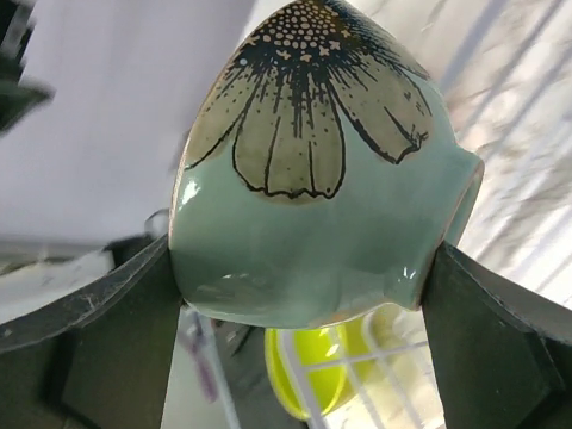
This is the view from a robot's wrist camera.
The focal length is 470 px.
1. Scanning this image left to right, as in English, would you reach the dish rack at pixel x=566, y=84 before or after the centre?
after
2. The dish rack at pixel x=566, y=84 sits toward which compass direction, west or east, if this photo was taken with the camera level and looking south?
west
